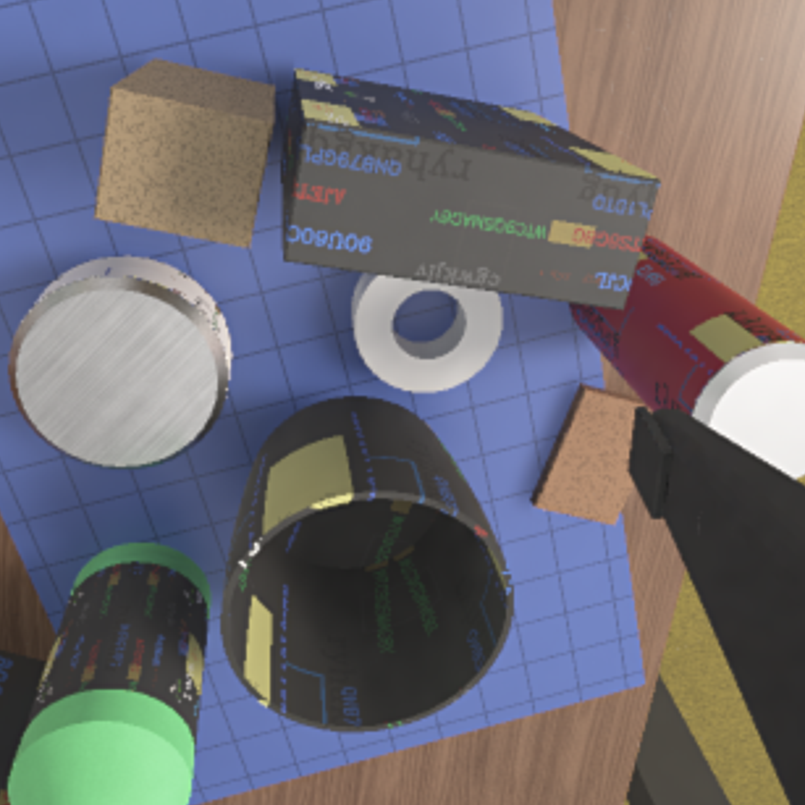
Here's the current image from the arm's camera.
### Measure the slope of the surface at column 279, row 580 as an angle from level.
around 83°

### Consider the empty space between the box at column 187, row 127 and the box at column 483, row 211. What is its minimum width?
around 0.7 centimetres

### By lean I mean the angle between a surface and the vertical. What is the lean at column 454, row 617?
around 4°

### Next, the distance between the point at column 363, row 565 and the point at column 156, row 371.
around 15.3 centimetres

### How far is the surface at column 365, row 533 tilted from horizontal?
around 0°

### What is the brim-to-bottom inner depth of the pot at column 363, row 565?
around 9.1 centimetres

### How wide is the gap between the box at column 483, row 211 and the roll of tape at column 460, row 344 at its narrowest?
around 2.3 centimetres

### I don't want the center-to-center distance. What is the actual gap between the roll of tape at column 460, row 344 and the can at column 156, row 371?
around 5.3 centimetres

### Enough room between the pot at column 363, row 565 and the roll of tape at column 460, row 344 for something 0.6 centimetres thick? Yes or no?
yes

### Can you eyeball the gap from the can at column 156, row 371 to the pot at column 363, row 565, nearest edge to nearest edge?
around 2.6 centimetres

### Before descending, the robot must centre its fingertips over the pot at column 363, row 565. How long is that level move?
around 15.7 centimetres

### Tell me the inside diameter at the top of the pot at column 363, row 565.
around 10.6 centimetres

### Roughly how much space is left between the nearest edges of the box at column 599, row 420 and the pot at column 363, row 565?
around 4.0 centimetres

